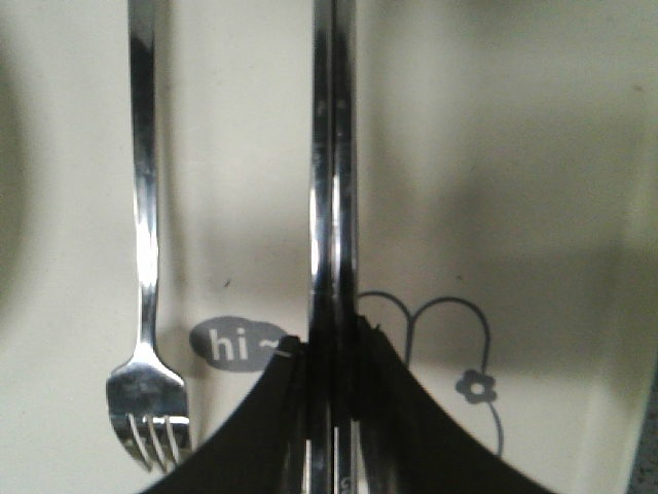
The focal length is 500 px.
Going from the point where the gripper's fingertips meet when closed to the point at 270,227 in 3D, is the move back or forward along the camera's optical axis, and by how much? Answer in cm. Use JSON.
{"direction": "forward", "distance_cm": 2.9}

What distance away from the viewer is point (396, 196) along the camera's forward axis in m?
0.140

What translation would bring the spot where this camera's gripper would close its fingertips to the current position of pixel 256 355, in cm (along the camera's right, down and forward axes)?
(-2.4, 0.5, 3.8)

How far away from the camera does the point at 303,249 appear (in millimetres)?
146

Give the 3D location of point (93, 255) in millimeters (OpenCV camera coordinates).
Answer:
(-69, 6, 151)

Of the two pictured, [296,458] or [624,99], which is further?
[624,99]

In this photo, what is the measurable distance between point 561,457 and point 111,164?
0.158m

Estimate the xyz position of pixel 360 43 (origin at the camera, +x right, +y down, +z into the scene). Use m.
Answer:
(0.009, -0.050, 0.132)

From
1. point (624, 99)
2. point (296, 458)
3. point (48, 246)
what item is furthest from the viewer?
point (48, 246)

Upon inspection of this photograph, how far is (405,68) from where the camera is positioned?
133mm

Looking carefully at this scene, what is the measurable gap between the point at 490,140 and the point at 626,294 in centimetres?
5.7

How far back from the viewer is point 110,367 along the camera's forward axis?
16.0cm

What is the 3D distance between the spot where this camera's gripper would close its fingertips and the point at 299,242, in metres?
0.043

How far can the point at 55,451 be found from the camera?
6.62 inches

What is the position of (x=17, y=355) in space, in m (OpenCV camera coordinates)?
(-0.097, 0.038, 0.161)

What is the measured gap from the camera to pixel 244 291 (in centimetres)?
15.0

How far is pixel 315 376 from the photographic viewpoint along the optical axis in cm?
10.8

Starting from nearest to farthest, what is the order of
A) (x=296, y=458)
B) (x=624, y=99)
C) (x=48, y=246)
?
(x=296, y=458) < (x=624, y=99) < (x=48, y=246)

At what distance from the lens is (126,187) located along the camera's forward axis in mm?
146

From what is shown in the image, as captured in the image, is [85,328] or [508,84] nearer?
[508,84]

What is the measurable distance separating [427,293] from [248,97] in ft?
0.244

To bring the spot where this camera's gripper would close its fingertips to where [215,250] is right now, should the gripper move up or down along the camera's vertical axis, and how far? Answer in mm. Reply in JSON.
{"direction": "up", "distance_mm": 27}

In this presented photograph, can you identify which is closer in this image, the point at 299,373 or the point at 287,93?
the point at 299,373

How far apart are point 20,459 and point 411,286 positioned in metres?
0.142

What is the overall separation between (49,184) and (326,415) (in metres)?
0.103

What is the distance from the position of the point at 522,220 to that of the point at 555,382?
49 mm

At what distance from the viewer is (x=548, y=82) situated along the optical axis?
0.131 meters
